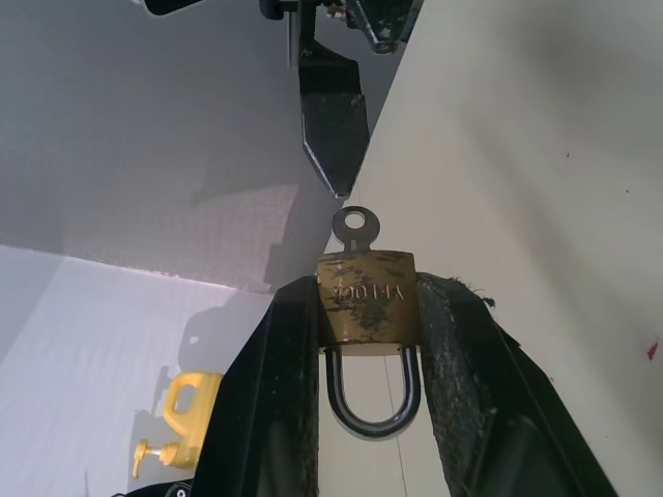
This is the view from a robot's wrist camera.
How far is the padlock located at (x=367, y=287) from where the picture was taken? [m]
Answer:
0.09 m
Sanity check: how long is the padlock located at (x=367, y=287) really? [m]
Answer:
0.06 m
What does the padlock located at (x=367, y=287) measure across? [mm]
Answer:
22 mm
